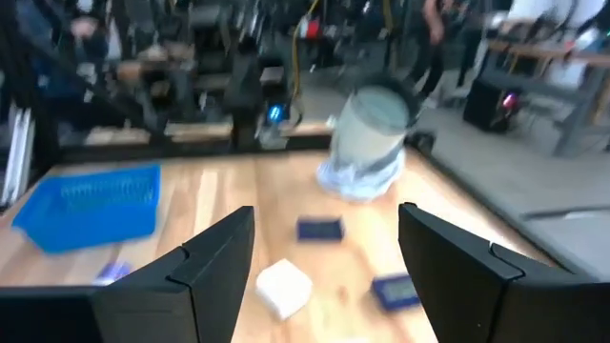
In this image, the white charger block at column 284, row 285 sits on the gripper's left.
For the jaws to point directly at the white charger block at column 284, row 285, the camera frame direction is down.
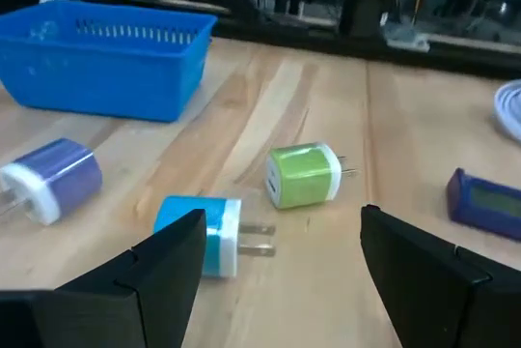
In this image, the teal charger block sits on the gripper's left.
